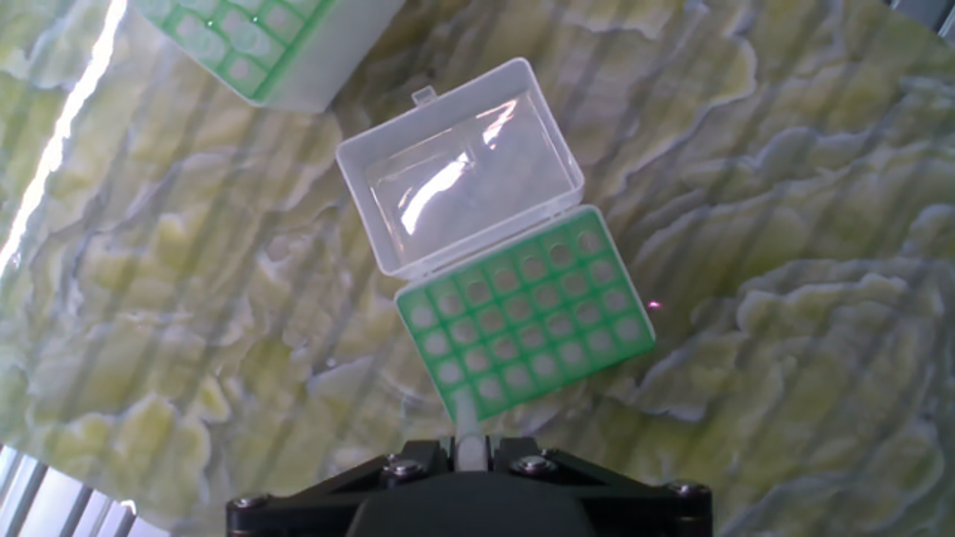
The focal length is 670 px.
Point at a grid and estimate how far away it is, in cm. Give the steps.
Position in the image: (528, 319)
Opposite edges: (427, 365), (627, 274)
Size in pixels = √((627 − 427)² + (365 − 274)²) = 220 px
Actual size ≈ 12.1 cm
Distance = focal length × actual size / size in pixels = 670 × 12.1 / 220 = 36.9 cm
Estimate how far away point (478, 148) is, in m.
0.488
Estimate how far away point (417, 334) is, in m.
0.376
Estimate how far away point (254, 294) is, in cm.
51.4
